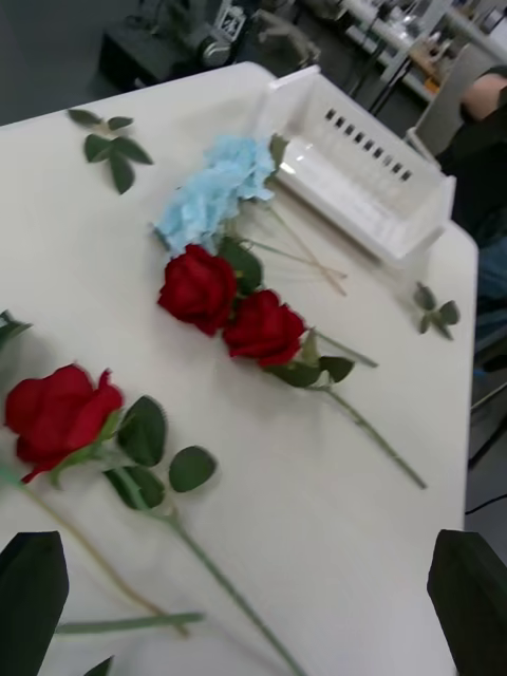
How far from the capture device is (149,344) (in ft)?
1.379

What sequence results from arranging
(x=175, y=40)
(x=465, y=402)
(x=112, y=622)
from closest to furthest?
(x=112, y=622) → (x=465, y=402) → (x=175, y=40)

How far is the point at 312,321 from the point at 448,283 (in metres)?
0.426

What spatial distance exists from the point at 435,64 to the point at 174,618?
309.7 centimetres

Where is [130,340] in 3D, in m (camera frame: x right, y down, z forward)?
(-0.120, 0.002, 0.413)

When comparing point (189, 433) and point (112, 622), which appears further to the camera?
point (189, 433)

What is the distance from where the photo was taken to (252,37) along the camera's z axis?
356.3 centimetres

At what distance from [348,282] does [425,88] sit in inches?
201.28

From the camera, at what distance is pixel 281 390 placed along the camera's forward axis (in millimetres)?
469

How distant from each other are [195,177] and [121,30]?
2163mm

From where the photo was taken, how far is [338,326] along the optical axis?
58.3 cm

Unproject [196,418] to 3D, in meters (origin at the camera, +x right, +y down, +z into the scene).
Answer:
(-0.052, 0.078, 0.399)

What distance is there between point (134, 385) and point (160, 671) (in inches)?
8.61

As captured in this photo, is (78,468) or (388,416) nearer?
(78,468)

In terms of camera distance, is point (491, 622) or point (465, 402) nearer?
point (491, 622)

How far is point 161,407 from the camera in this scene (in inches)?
15.28

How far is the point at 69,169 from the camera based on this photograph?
1.660 ft

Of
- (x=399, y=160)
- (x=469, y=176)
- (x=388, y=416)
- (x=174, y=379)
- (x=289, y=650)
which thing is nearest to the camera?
(x=289, y=650)

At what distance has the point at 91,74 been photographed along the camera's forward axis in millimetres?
2021

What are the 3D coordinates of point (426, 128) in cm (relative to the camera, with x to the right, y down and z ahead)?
(71.1, -85.5, 166.7)

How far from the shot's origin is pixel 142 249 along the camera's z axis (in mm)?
488

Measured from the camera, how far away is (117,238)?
0.481 metres

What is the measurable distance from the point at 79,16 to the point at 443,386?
280.1cm
